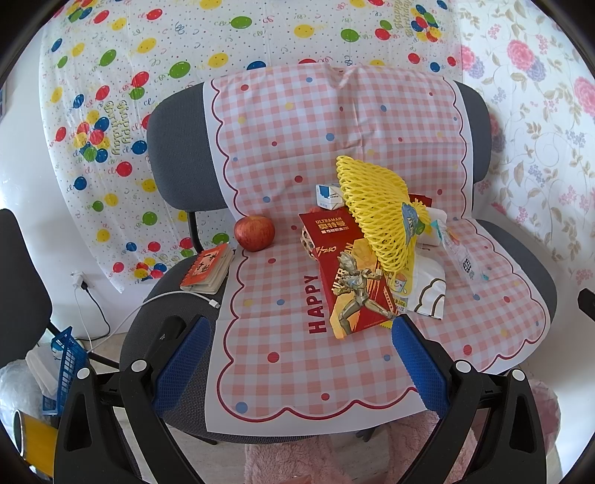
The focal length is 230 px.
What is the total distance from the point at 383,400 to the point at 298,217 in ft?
1.224

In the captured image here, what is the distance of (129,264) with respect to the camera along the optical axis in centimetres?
61.9

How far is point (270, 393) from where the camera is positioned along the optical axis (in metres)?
0.229

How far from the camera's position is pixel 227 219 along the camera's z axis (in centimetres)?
63.3

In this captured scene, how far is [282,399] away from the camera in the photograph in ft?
0.731

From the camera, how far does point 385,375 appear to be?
226 mm

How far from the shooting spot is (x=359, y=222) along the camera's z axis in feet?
0.933

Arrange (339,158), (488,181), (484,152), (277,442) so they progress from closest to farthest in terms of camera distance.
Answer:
(277,442), (339,158), (484,152), (488,181)

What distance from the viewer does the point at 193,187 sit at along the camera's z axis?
0.417 metres

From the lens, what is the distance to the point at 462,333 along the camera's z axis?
24.5cm

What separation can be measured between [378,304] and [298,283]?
139 mm

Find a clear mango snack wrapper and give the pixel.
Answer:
(459, 253)

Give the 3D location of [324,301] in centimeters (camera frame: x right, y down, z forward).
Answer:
(3.6, 6.9, 32.6)

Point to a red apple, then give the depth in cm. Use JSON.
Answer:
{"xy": [255, 233], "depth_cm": 43.0}

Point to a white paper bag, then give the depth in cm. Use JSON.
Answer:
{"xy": [428, 290], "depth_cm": 29.9}

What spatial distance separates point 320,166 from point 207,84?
292 millimetres

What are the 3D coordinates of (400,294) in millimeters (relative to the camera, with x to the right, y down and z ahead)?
(135, 54, 282)

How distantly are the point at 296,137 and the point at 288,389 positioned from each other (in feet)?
1.285

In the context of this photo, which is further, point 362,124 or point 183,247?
point 183,247

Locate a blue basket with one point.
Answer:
[65,357]

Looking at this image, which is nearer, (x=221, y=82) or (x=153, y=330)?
(x=153, y=330)

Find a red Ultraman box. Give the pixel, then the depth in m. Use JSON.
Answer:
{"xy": [350, 276], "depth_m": 0.286}

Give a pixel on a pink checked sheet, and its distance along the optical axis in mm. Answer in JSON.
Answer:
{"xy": [283, 186], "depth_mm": 426}
